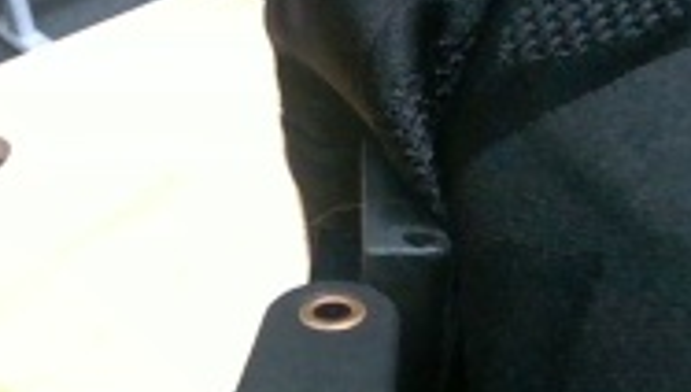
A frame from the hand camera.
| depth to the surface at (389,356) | 3in |
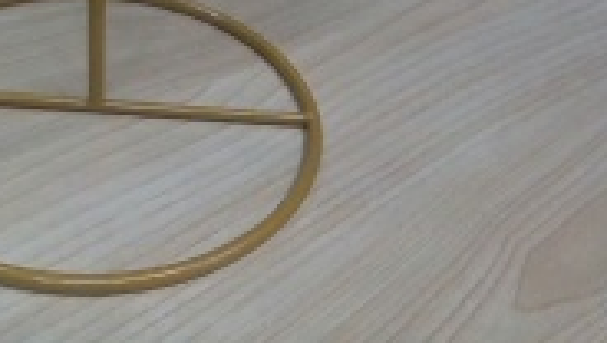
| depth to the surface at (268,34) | 12in |
